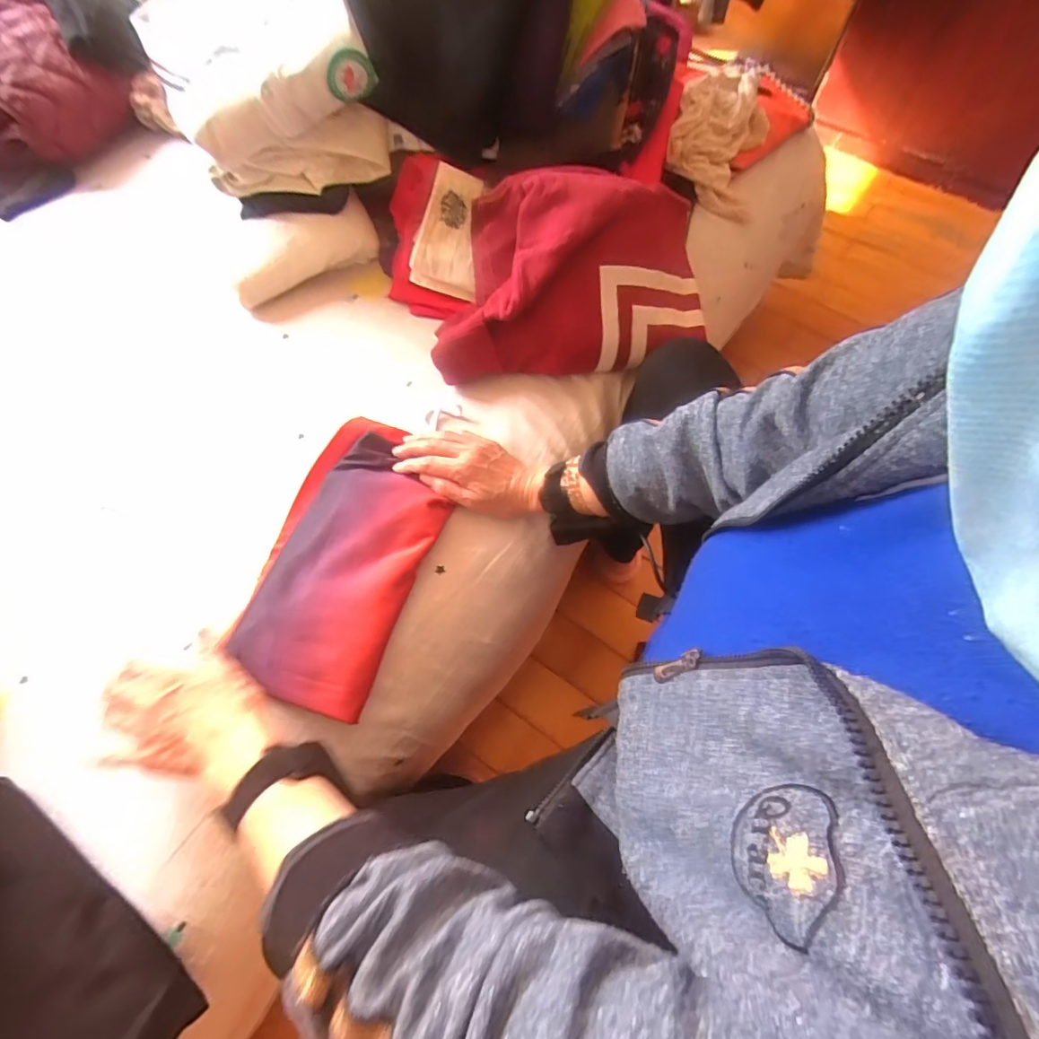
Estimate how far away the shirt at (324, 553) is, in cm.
52.4
